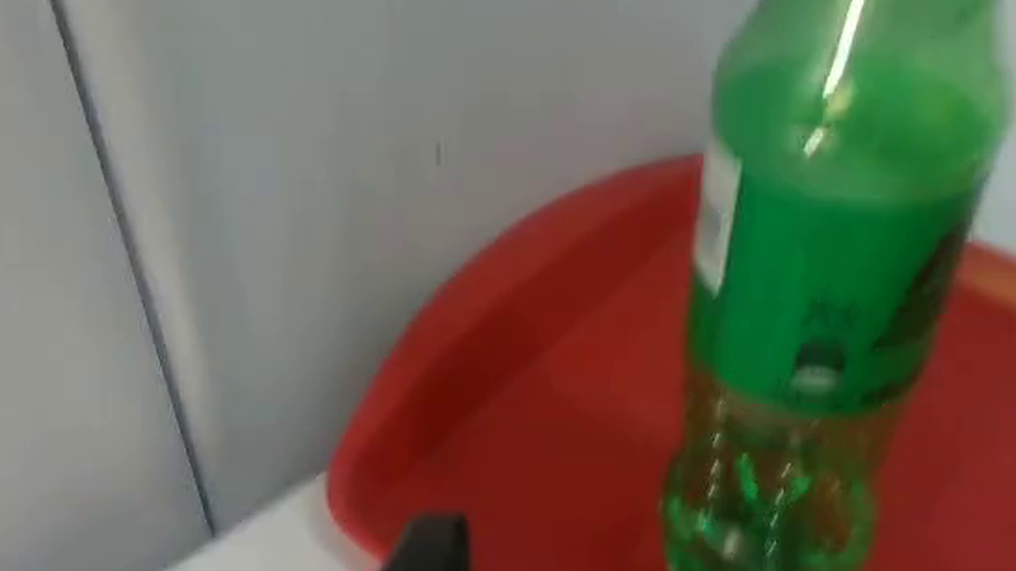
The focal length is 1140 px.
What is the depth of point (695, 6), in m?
0.450
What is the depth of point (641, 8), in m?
0.427
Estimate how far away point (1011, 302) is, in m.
0.436
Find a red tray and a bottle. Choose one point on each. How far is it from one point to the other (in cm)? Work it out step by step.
Red tray: pixel (521, 408), depth ≈ 40.1 cm
Bottle: pixel (860, 88), depth ≈ 22.3 cm
Difference in the image plane ≈ 10.4 cm
Depth difference = 40.1 - 22.3 = 17.8 cm
Distance = √(difference in the image plane² + depth difference²) = √(10.4² + 17.8²) = 20.6 cm
